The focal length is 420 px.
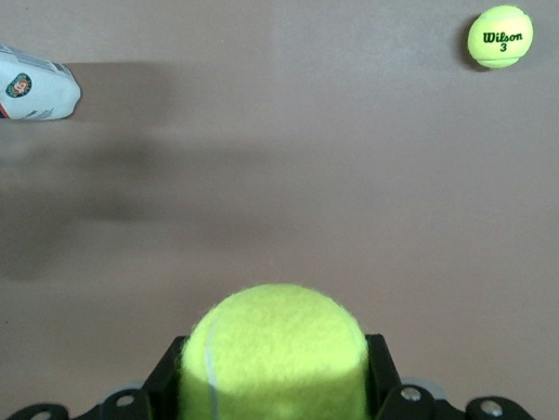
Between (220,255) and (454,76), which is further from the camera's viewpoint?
(220,255)

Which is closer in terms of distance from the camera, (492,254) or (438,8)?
(438,8)

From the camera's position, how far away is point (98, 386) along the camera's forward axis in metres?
0.691

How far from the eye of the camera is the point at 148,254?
617mm

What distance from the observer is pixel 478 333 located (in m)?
0.606

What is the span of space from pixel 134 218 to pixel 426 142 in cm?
41.4

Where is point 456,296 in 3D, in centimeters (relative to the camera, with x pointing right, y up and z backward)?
(25.6, -12.5, -59.3)

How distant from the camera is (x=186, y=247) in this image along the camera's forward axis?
0.609 meters

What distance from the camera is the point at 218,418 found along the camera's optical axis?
0.122 meters

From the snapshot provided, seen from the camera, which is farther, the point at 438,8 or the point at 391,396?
the point at 438,8

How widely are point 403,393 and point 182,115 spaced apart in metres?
0.504

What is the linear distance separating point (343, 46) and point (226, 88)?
15.8 centimetres

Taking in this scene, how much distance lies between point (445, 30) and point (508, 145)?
17.0cm

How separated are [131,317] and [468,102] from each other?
568 millimetres

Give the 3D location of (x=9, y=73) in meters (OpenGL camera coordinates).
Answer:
(-0.263, 0.133, -0.419)

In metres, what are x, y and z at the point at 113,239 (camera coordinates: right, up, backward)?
(-0.237, -0.041, -0.616)

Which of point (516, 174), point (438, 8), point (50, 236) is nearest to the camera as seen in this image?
point (438, 8)

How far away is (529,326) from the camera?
59.5 cm

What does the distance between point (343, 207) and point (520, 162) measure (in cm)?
24.2

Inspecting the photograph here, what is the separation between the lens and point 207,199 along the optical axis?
1.922 feet

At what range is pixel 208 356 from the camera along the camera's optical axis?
5.09 inches

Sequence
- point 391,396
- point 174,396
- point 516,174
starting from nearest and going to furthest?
point 391,396
point 174,396
point 516,174

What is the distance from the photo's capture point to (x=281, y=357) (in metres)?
0.125
